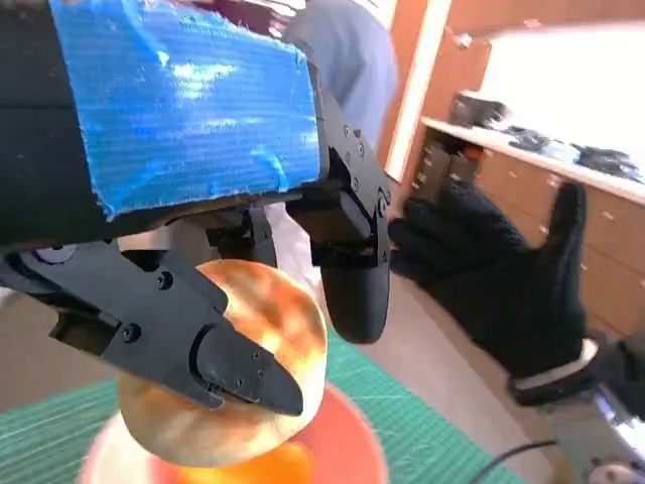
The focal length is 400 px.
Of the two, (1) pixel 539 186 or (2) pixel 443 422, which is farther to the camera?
(1) pixel 539 186

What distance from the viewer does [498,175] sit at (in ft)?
8.290

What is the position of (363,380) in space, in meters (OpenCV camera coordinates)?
(0.054, 0.174, 0.506)

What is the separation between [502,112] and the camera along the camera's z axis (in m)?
2.821

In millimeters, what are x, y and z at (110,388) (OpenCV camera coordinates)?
(-225, 154, 418)

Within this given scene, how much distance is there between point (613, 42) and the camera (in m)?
2.149

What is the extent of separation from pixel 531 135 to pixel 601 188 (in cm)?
71.8

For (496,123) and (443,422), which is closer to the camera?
(443,422)

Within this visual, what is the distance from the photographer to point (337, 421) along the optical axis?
1.112 ft

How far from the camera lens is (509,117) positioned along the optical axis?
2.781m

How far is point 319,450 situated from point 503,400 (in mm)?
1546

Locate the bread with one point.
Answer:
(185,428)

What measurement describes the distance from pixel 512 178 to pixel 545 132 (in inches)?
16.39

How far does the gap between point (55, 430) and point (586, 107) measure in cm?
281.5

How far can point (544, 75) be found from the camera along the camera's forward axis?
2.515 metres

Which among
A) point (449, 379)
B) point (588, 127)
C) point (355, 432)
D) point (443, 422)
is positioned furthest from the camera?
point (588, 127)

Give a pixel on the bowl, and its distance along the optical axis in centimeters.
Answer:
[353, 448], 31.6 centimeters

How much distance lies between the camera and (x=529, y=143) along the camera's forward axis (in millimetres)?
2517

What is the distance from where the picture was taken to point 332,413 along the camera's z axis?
345 mm
